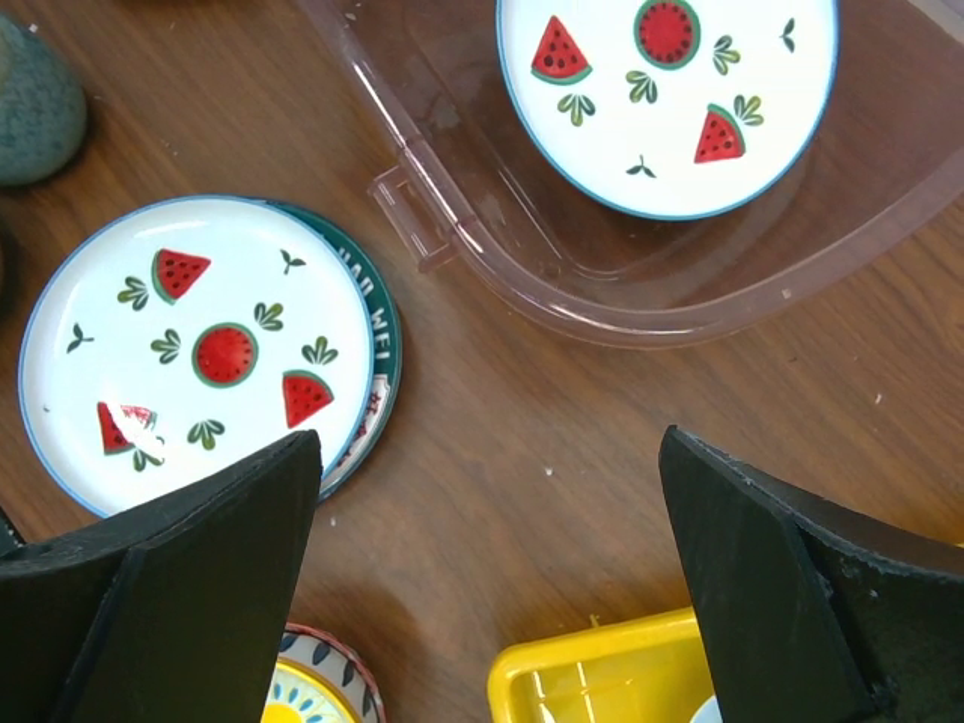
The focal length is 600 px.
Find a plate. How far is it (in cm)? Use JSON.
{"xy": [202, 332], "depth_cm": 36.2}
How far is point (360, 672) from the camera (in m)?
0.30
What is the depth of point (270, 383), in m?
0.36
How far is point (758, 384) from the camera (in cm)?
37.8
